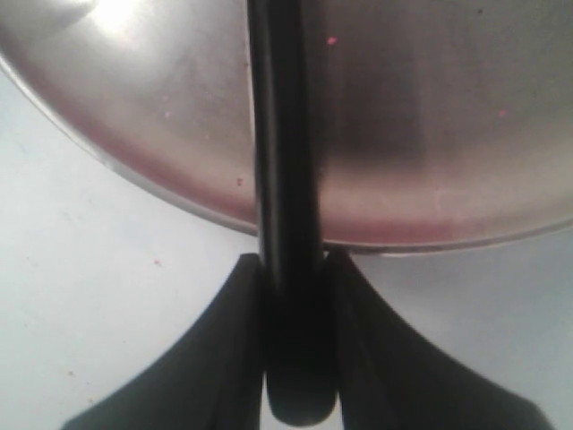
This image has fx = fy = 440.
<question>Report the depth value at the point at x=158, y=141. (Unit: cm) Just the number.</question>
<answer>13.4</answer>
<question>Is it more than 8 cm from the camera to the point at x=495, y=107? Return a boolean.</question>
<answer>True</answer>
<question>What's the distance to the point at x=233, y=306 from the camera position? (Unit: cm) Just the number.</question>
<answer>9.2</answer>
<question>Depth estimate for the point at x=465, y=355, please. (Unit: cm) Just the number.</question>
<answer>14.2</answer>
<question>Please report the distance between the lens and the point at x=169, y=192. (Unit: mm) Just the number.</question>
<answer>136</answer>
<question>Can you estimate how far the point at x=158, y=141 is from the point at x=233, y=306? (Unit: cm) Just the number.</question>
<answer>6.4</answer>
